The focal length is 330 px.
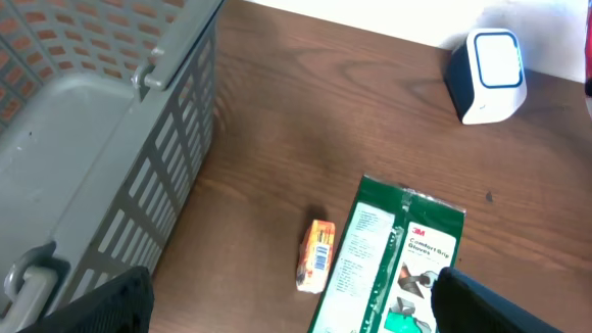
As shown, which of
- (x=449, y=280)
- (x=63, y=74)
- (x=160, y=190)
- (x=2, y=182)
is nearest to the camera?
(x=449, y=280)

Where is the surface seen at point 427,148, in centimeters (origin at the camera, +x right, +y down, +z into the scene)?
(19.6, -2.7, 49.8)

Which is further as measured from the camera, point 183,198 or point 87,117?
point 87,117

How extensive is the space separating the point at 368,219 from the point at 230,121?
0.235 meters

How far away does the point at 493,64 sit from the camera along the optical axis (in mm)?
484

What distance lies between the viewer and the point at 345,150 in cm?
47.9

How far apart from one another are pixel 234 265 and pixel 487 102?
0.418m

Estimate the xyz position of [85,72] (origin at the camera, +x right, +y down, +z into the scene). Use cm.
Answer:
(-29.3, -13.1, 45.1)

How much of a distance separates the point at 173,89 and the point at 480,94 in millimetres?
442

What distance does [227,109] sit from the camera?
1.580ft

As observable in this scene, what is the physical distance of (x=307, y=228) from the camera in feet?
1.397

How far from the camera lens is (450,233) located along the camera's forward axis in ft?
1.383

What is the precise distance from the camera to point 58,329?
0.060m

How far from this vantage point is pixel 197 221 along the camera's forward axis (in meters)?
0.411

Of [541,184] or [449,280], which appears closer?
[449,280]

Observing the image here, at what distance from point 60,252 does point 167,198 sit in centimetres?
14.6

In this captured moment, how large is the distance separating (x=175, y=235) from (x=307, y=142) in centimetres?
21.6

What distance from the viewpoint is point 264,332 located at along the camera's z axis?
1.217 feet

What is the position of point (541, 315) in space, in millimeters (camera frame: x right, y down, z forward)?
(310, 188, 420)

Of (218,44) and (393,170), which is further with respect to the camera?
(218,44)

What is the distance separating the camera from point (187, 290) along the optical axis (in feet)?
1.240

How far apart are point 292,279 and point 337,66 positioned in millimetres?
337

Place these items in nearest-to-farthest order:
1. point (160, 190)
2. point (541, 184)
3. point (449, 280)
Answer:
point (449, 280), point (160, 190), point (541, 184)
